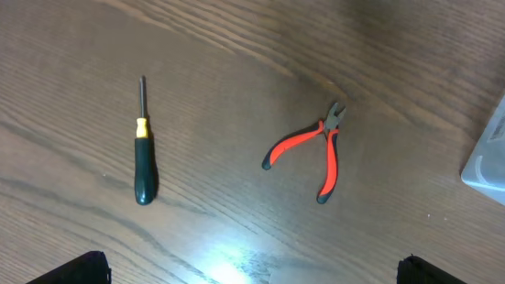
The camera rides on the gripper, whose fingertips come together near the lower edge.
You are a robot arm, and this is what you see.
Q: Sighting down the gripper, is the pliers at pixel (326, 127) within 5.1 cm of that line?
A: no
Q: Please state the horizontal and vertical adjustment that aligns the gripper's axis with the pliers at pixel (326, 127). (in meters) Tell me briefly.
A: Shift 0.080 m right and 0.035 m down.
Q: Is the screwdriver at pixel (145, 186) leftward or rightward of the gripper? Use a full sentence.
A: To reach the screwdriver at pixel (145, 186), the hand has to go left.
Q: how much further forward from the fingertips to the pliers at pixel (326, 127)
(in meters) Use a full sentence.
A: The approach-axis offset between the TCP and the pliers at pixel (326, 127) is 0.242 m.
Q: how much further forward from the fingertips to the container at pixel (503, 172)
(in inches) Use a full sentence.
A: Ignoring sideways offset, the container at pixel (503, 172) is ahead of the fingertips along the gripper's axis by 5.9 in.
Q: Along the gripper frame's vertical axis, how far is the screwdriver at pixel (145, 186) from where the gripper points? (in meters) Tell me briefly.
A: Move the gripper 0.096 m down.
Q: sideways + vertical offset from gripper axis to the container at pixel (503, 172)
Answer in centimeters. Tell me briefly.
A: The gripper should go 20.9 cm right and 4.2 cm down.
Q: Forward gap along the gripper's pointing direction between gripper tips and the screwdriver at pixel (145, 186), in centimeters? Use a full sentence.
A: In the gripper's forward direction, the gap from the tips to the screwdriver at pixel (145, 186) measures 21.8 cm.
